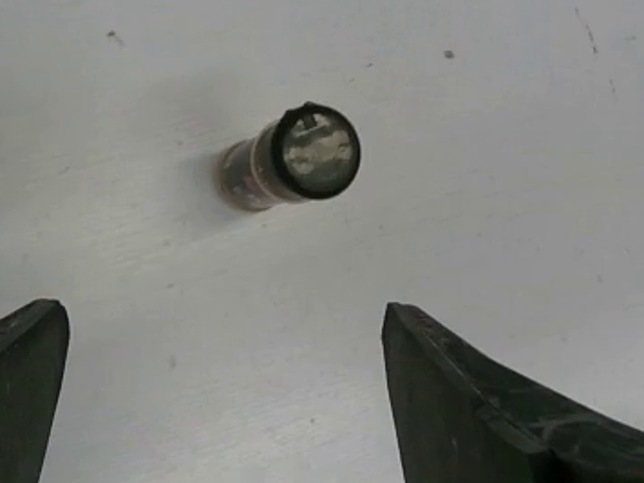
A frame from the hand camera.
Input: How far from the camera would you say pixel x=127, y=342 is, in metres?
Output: 0.372 m or so.
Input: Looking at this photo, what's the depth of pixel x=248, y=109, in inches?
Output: It's roughly 15.8 in from the lens.
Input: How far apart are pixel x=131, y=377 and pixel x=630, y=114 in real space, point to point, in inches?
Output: Just about 14.7 in.
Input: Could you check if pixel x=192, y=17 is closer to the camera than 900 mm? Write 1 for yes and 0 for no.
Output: 1
